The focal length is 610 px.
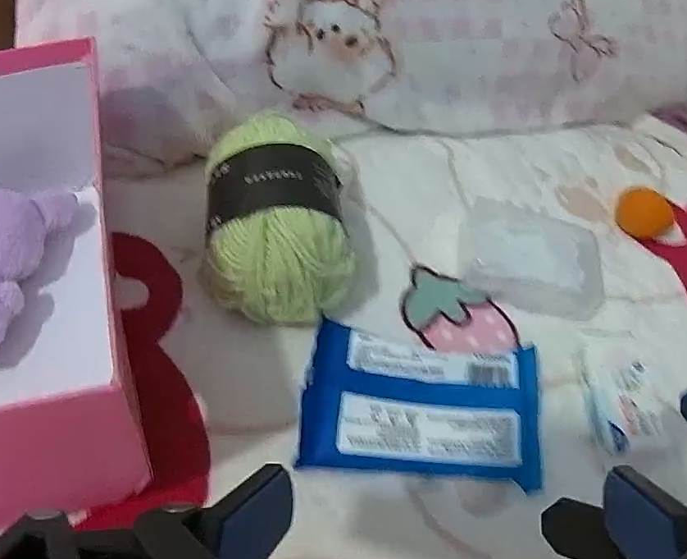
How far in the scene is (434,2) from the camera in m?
0.39

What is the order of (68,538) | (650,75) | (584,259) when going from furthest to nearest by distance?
(650,75)
(584,259)
(68,538)

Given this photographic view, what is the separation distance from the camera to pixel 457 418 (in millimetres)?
304

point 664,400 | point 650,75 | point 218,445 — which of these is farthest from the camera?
point 650,75

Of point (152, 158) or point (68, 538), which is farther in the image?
point (152, 158)

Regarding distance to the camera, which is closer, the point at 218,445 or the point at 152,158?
the point at 218,445

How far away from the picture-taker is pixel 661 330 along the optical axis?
0.37 metres

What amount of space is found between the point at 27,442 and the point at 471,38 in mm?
376

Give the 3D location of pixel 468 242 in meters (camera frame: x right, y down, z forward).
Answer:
(0.076, -0.023, 0.375)

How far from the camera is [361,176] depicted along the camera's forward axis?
395 mm

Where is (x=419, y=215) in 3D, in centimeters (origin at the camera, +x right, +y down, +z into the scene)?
(4.7, -4.0, 38.6)

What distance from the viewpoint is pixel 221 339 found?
12.31 inches

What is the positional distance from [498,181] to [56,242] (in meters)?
0.29

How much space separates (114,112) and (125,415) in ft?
0.69

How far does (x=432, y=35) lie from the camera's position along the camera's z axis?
40.0cm

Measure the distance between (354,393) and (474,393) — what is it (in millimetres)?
64

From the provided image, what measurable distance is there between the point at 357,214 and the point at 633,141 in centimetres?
28.9

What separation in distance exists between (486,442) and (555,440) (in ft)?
0.13

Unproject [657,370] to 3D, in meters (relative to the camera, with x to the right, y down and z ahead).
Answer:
(0.193, 0.055, 0.345)

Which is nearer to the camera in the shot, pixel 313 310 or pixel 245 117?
pixel 313 310

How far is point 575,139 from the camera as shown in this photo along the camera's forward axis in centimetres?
48.2

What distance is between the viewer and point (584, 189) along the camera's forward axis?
44.2cm

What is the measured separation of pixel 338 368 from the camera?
0.31 meters
